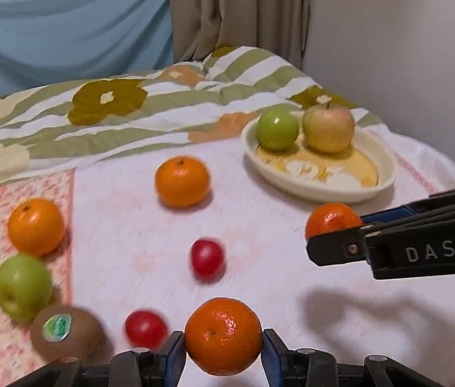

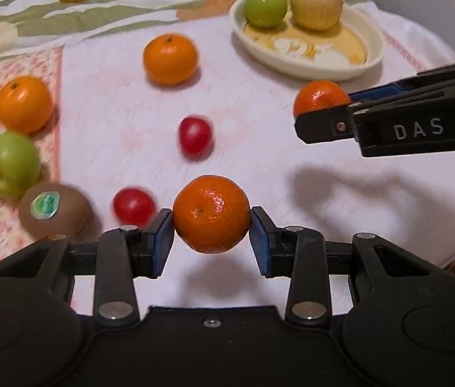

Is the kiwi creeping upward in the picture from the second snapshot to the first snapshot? no
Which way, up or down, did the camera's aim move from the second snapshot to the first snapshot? up
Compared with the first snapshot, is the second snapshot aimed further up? no
